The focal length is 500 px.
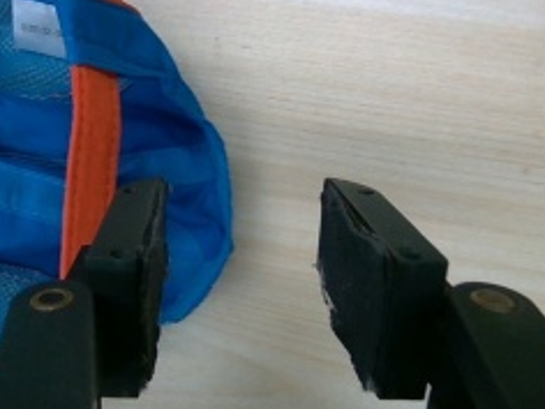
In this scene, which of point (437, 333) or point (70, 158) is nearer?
point (437, 333)

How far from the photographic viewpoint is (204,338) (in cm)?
17.1

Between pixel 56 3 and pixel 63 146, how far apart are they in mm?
44

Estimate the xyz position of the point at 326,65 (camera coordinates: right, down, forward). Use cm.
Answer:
(1.7, -4.6, 16.8)

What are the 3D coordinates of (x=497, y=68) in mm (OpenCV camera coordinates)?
(71, -44, 169)

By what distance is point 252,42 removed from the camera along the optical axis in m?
0.167

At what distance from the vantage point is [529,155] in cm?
17.1

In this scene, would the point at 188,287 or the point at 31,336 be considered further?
the point at 188,287

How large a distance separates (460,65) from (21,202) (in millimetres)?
142

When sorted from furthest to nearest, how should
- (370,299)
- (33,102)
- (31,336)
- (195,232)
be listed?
1. (195,232)
2. (33,102)
3. (370,299)
4. (31,336)

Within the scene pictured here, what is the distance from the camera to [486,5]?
0.168m

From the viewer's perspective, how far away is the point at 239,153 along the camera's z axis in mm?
169

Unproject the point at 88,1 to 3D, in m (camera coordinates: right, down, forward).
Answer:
(-0.046, -0.051, 0.119)

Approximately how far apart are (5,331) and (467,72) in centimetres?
15.6

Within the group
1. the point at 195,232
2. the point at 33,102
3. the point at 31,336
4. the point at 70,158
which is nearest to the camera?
the point at 31,336

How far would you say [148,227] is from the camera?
82 millimetres

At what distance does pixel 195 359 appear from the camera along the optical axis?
17.2 centimetres

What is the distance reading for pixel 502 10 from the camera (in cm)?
16.8

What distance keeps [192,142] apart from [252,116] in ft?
0.072

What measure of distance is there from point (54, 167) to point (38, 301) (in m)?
0.087

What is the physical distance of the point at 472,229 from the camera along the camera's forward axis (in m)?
0.171

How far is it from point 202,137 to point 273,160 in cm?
2.6

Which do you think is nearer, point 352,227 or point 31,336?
point 31,336
